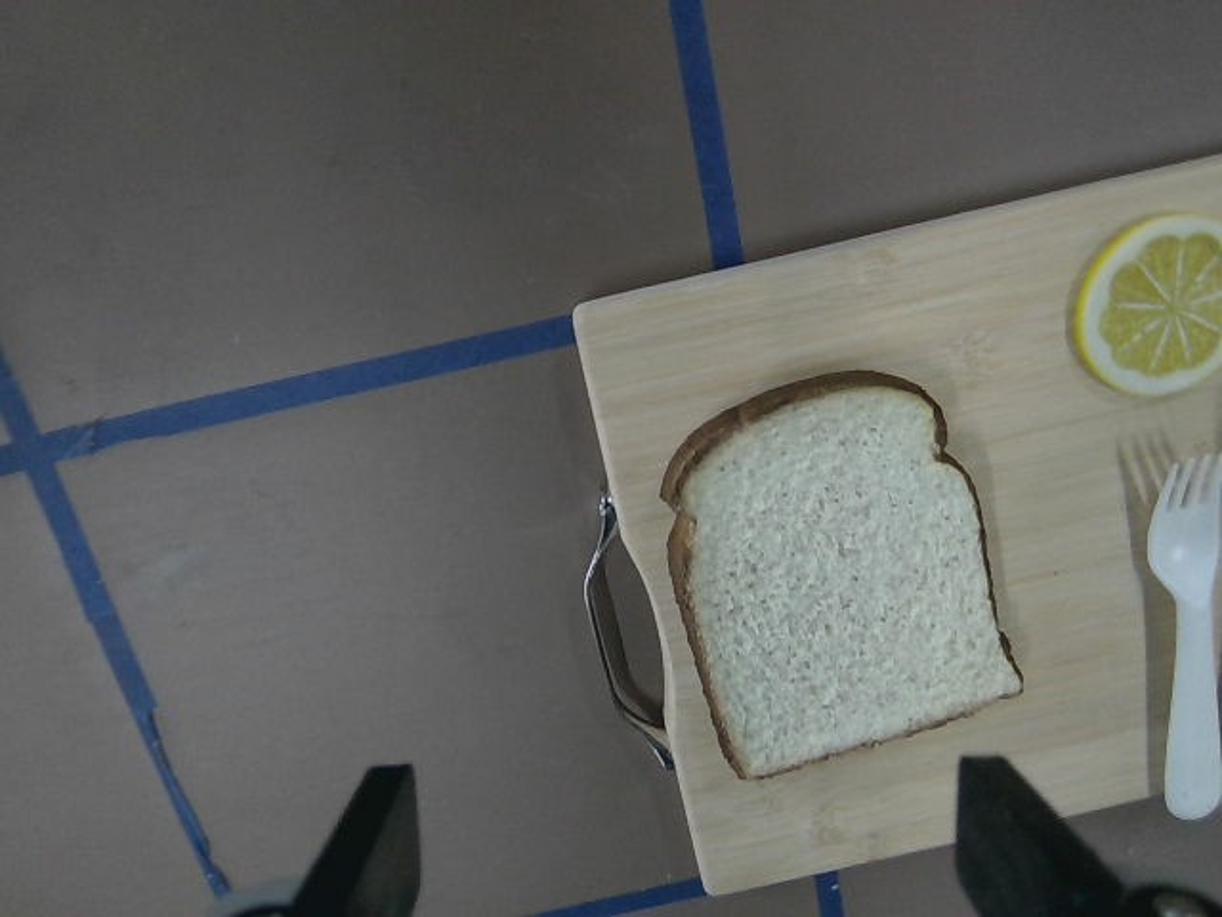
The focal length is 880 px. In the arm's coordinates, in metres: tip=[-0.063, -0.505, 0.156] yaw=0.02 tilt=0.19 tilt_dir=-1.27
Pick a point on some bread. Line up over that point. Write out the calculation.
Bread: pixel (829, 564)
Where the gripper would land: (628, 518)
Gap right in the picture ≈ 0.070 m
Gap up in the picture ≈ -0.019 m
Picture right, in the arm's axes = (cos(yaw), sin(yaw)) = (cos(0.02), sin(0.02)) = (1.000, 0.020)
Picture up, in the arm's axes = (-sin(yaw), cos(yaw)) = (-0.020, 1.000)
Move = gap right × picture right + gap up × picture up = 0.070 × (1.000, 0.020) + (-0.019) × (-0.020, 1.000) = (0.070, -0.018) m
New position = tip + move = (-0.063, -0.505) + (0.070, -0.018) = (0.007, -0.523) m
Distance to move = √(0.070² + (-0.018)²) = 0.072 m
Lined up before moving (within 0.02 m)? 0.072 ≥ 0.02, so no
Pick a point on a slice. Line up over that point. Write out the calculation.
Slice: pixel (1148, 316)
Where the gripper would land: (628, 518)
Gap right in the picture ≈ 0.167 m
Gap up in the picture ≈ 0.065 m
Picture right, in the arm's axes = (cos(yaw), sin(yaw)) = (cos(0.02), sin(0.02)) = (1.000, 0.020)
Picture up, in the arm's axes = (-sin(yaw), cos(yaw)) = (-0.020, 1.000)
Move = gap right × picture right + gap up × picture up = 0.167 × (1.000, 0.020) + 0.065 × (-0.020, 1.000) = (0.166, 0.068) m
New position = tip + move = (-0.063, -0.505) + (0.166, 0.068) = (0.103, -0.437) m
Distance to move = √(0.166² + 0.068²) = 0.179 m
Lined up before moving (within 0.02 m)? 0.179 ≥ 0.02, so no
